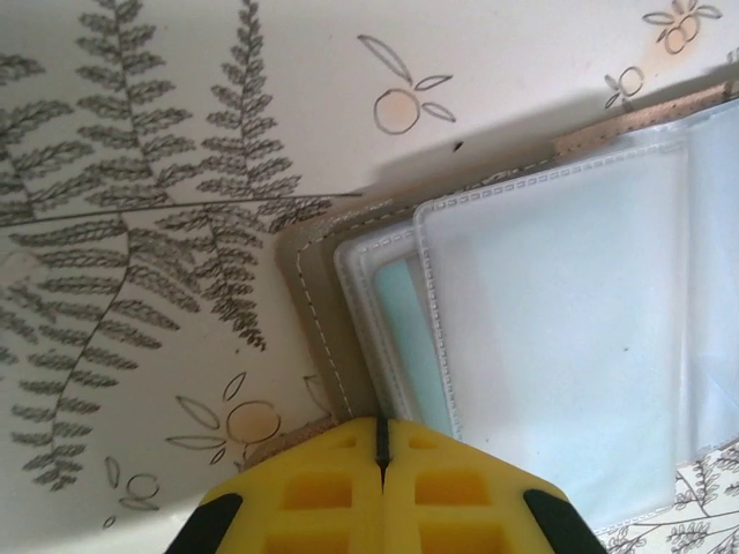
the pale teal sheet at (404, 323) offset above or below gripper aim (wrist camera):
Up 2.6 cm.
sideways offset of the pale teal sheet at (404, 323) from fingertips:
Right 0.4 cm.
